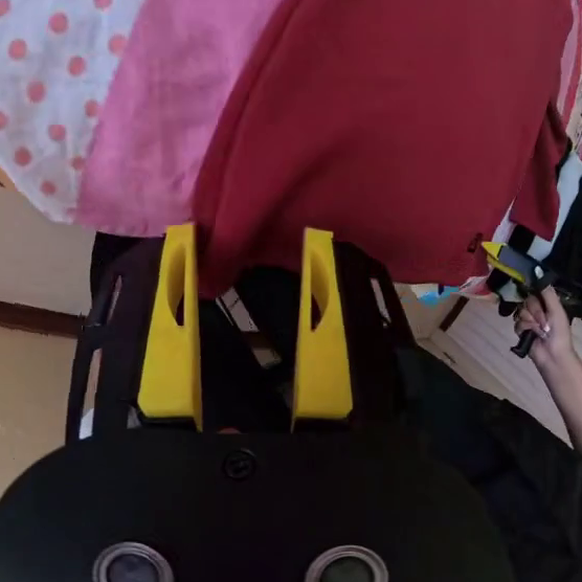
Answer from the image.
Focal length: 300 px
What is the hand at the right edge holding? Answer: It is holding a black and yellow gripper by its handle.
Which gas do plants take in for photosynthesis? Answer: Carbon dioxide
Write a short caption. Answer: A gripper with its jaws open reaches toward a row of hanging fabrics.
Which is nearest the camera out of point (195, 0) and the point at (385, 67)? Answer: point (195, 0)
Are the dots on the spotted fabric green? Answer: No, they're pinkish-orange.
